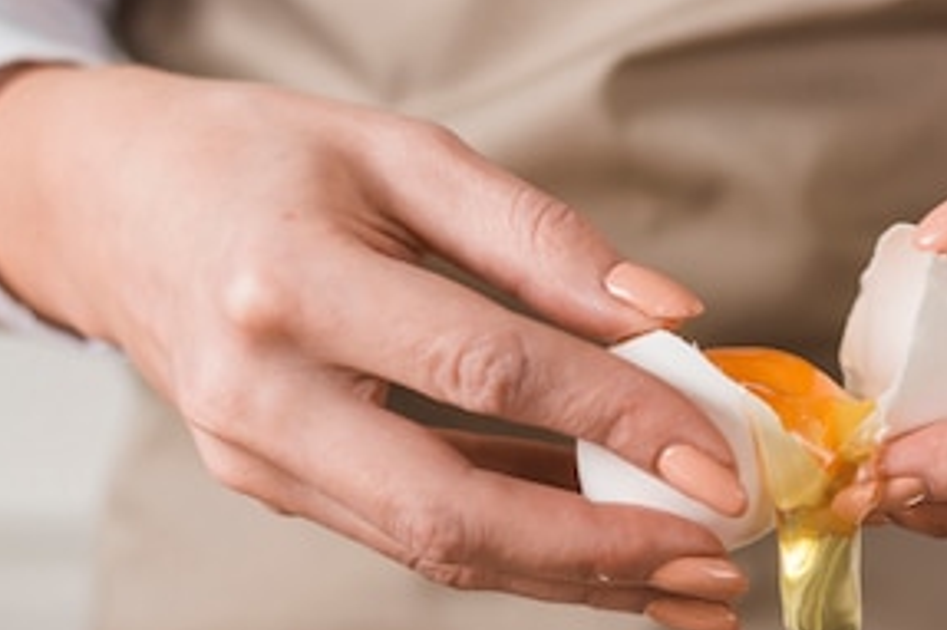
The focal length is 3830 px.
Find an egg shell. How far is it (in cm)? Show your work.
Position in the image: (922, 338)
Edge pixels: (895, 225), (942, 420)
Span in the image = sqrt((942 - 895)^2 + (420 - 225)^2) = 201 px
True span ≈ 4.0 cm
Distance = focal length * true span / span in the image = 3830 * 4.0 / 201 = 76.2 cm
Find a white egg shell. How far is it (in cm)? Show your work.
Position in the image: (724, 417)
Edge pixels: (651, 331), (730, 549)
Span in the image = sqrt((730 - 651)^2 + (549 - 331)^2) = 232 px
True span ≈ 4.5 cm
Distance = focal length * true span / span in the image = 3830 * 4.5 / 232 = 74.3 cm
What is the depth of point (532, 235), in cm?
73.3
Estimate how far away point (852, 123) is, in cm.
93.9
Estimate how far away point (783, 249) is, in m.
0.935
